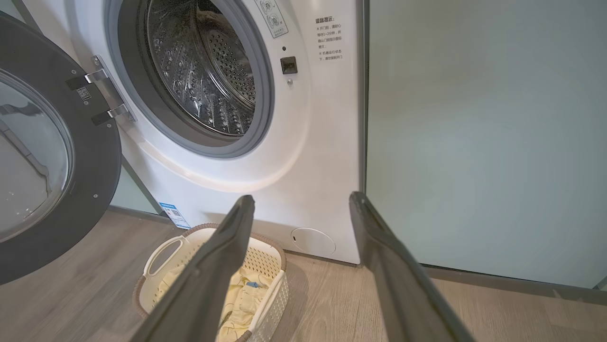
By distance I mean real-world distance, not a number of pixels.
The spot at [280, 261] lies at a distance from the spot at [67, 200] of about 0.427 m.
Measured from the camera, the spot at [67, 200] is 0.426 m away.
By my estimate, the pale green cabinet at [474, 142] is 0.296 m from the camera.
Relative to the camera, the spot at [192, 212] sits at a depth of 0.655 m.
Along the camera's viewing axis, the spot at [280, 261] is 0.477 m out.
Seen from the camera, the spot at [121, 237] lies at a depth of 0.820 m.
